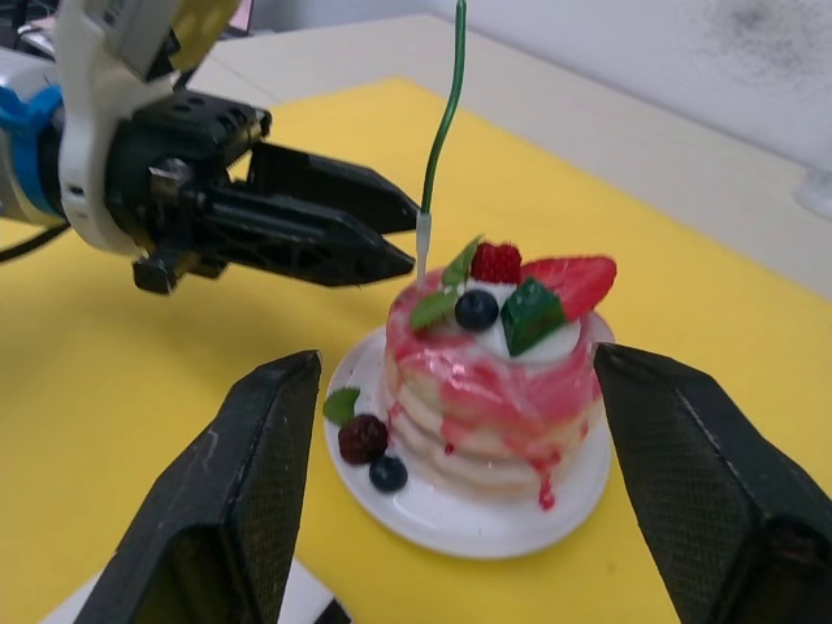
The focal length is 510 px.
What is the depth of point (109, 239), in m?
0.179
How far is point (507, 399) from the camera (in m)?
0.163
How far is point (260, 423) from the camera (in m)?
0.070
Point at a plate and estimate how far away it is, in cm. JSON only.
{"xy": [432, 516], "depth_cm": 18.5}
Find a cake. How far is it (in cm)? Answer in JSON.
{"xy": [492, 402], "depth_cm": 16.3}
